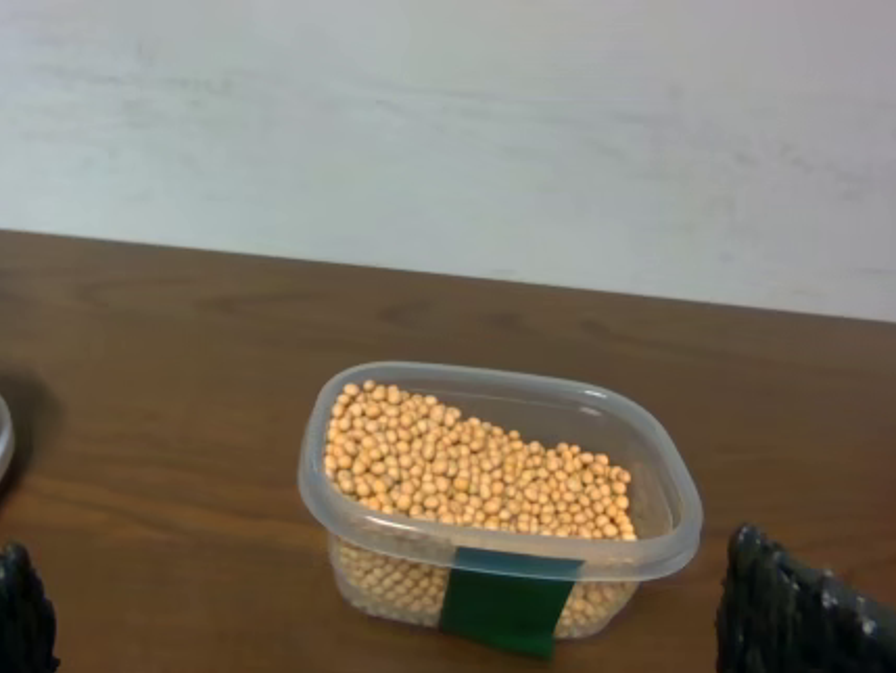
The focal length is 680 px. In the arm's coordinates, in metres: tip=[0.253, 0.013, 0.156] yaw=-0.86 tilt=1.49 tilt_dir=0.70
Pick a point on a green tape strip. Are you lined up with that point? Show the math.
Green tape strip: at (504, 607)
Going straight down, the gripper lands: below the image
Offset right in the image ≈ 0.063 m
Offset up in the image ≈ 0.124 m
Image right, in the arm's axes = (cos(yaw), sin(yaw)) = (cos(-0.86), sin(-0.86)) = (0.652, -0.758)
Image up, in the arm's axes = (-sin(yaw), cos(yaw)) = (0.758, 0.652)
Move = offset right × image right + offset up × image up = 0.063 × (0.652, -0.758) + 0.124 × (0.758, 0.652) = (0.135, 0.033) m
Target = tip + move = (0.253, 0.013) + (0.135, 0.033) = (0.388, 0.046) m
Distance to move = √(0.135² + 0.033²) = 0.139 m
Lined up (within 0.02 m)? 0.139 ≥ 0.02, so no
